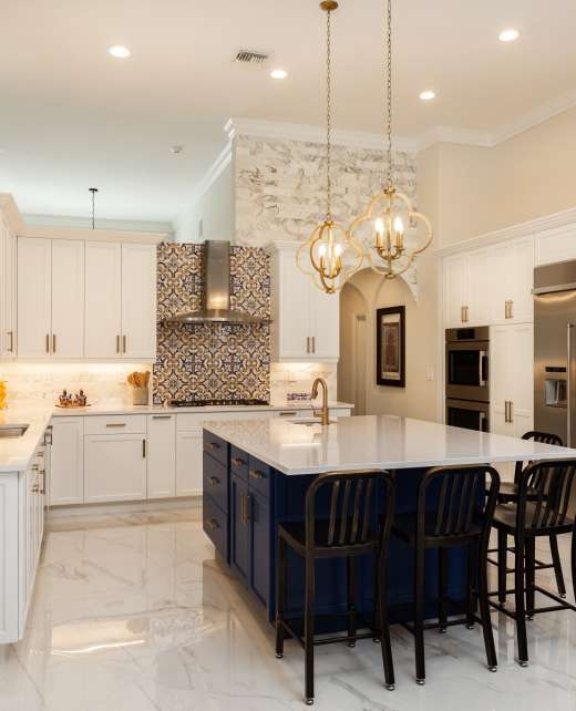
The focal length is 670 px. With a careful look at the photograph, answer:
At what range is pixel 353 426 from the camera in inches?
165

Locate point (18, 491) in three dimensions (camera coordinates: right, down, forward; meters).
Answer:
(-1.17, 0.59, 2.90)

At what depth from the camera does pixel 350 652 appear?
3.09 m

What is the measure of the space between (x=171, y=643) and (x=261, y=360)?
148 inches

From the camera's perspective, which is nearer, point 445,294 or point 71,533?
point 71,533

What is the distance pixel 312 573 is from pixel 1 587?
4.41ft

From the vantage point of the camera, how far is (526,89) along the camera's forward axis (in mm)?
5727

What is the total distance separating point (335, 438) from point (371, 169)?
4208 mm

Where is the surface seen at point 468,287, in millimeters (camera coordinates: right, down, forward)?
(1689, -639, 6285)

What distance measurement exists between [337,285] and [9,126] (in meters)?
3.65

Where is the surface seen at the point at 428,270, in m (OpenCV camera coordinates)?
(1.46, -0.88, 6.99)

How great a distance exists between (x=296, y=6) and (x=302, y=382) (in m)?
3.54

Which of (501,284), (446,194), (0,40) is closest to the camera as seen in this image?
(0,40)

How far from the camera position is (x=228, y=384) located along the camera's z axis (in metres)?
6.59

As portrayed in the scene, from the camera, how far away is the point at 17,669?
2912mm

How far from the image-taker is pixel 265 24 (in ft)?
15.3

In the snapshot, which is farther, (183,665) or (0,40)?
(0,40)

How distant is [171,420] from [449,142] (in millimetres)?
3941

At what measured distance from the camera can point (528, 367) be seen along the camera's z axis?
5.49m

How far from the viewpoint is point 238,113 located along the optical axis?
632 cm

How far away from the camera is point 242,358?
6.63 meters

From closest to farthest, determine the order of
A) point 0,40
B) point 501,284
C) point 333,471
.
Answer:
1. point 333,471
2. point 0,40
3. point 501,284

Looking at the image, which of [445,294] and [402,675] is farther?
[445,294]
